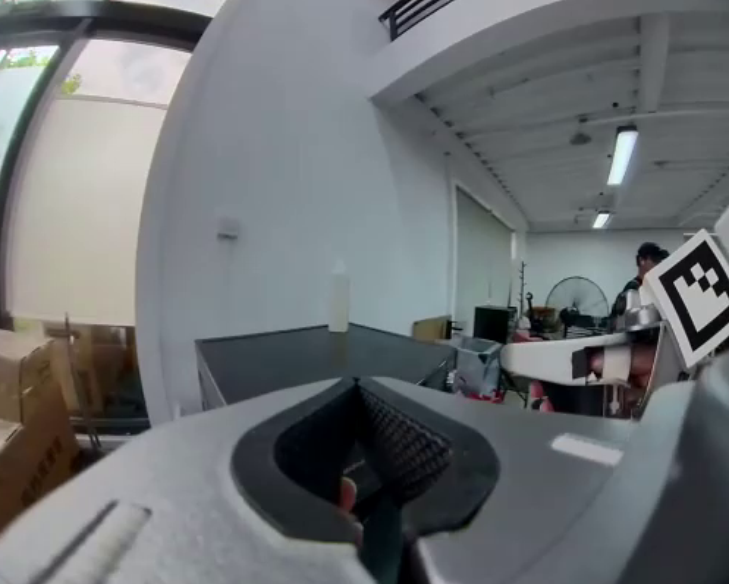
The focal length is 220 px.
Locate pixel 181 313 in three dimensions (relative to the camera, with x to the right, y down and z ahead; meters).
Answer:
(-0.743, 0.101, 0.739)

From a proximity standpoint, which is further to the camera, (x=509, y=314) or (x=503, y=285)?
(x=503, y=285)

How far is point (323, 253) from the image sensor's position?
1.162m

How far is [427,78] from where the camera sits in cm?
104.1

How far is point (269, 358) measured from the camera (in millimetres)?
480

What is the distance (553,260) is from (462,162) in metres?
3.762

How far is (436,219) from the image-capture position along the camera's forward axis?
75.38 inches

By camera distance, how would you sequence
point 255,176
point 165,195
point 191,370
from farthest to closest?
point 255,176 → point 191,370 → point 165,195

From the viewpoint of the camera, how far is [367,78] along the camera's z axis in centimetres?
123.5

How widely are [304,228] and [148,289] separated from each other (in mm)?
754

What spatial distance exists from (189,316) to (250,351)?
503mm

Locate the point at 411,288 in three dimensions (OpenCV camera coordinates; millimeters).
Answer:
(368, -26, 1715)

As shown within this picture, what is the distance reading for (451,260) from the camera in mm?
2113

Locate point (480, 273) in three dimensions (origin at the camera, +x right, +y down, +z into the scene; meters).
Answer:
(1.756, -0.257, 3.140)

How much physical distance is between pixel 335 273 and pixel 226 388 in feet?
1.687

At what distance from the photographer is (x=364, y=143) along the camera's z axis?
127.9cm

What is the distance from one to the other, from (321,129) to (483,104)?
5.085ft

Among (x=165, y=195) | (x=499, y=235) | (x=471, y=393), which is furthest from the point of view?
(x=499, y=235)

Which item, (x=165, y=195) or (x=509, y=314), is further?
(x=509, y=314)

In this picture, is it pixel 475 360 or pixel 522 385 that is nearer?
pixel 475 360

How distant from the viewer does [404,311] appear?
167.4 centimetres

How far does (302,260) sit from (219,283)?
416 mm

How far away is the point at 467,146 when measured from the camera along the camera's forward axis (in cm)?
214.2
